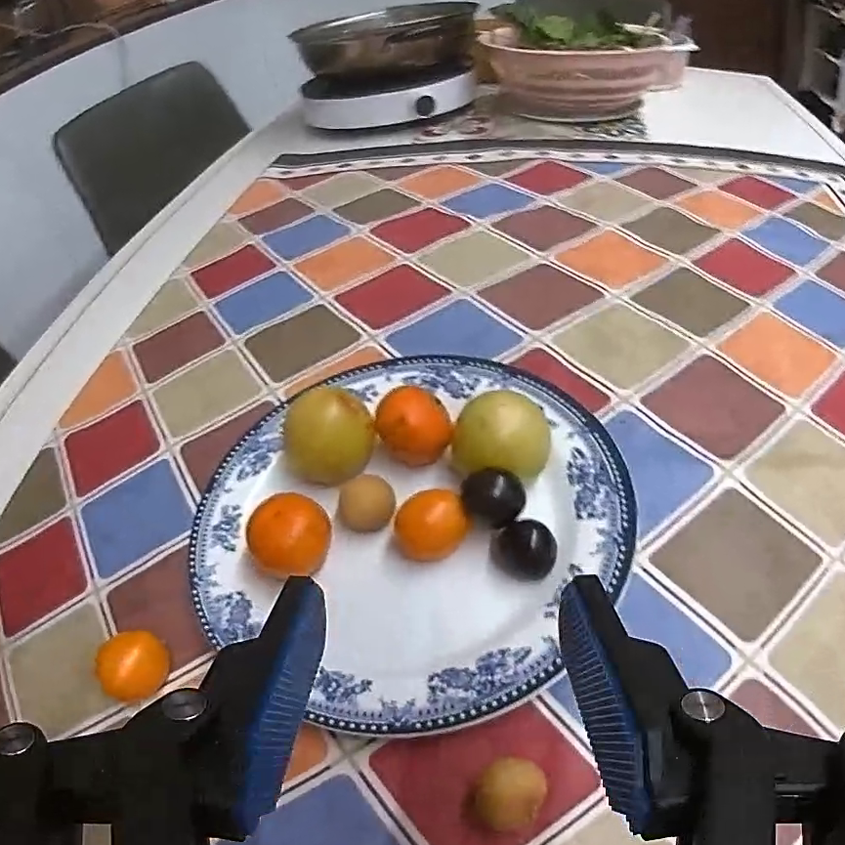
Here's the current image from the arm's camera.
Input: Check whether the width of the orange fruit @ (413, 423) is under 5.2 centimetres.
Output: Yes.
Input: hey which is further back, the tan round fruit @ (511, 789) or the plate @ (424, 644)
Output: plate
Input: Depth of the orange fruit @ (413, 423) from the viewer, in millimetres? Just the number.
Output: 295
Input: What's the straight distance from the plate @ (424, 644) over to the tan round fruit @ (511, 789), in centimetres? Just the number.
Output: 7.8
